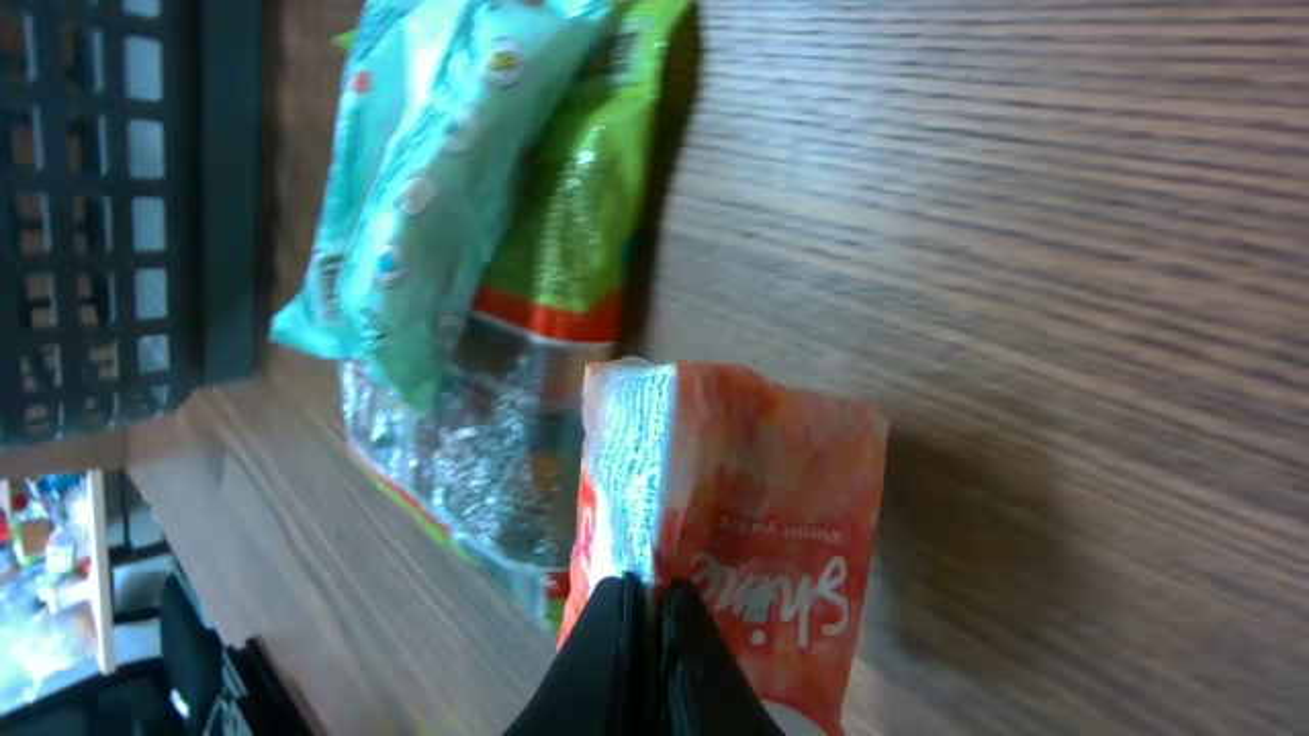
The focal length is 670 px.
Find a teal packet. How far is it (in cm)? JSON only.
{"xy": [461, 64], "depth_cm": 16.7}
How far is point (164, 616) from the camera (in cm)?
200.5
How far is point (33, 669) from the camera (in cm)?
173.0
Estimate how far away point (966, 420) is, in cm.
12.6
